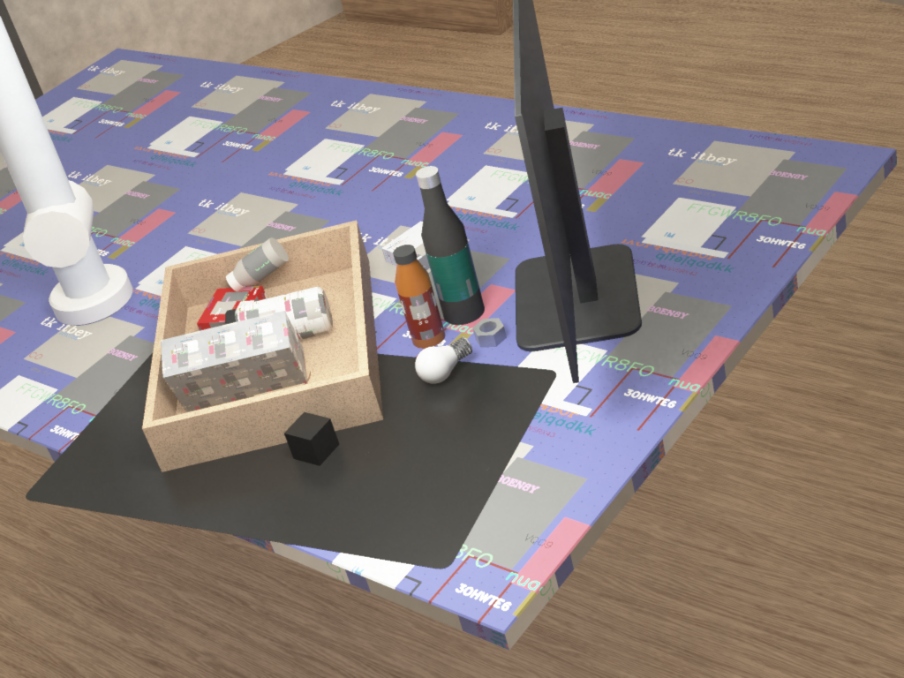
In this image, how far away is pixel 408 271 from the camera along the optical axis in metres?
1.870

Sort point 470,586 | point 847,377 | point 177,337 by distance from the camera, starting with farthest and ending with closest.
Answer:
1. point 847,377
2. point 177,337
3. point 470,586

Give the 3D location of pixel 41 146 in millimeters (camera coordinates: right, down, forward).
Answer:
(-602, -281, 2052)

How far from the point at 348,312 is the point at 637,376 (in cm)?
47.6

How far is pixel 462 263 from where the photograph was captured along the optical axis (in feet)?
6.264

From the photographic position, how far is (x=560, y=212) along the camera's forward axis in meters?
1.835

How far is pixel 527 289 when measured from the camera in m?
1.980

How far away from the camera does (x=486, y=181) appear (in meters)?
2.276

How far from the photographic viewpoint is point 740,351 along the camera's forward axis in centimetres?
180.0

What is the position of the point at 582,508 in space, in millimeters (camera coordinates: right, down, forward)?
(150, 195, 1609)

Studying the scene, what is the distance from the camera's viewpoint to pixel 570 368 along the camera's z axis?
1658 millimetres

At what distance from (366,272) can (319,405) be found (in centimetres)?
33.1

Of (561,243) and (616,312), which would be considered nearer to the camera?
(561,243)

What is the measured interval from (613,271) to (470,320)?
0.697 feet

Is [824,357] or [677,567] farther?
[824,357]

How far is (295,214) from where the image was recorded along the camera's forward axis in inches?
91.64

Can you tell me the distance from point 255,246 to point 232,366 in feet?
1.028

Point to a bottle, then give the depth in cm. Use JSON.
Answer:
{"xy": [258, 265], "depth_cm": 206.5}
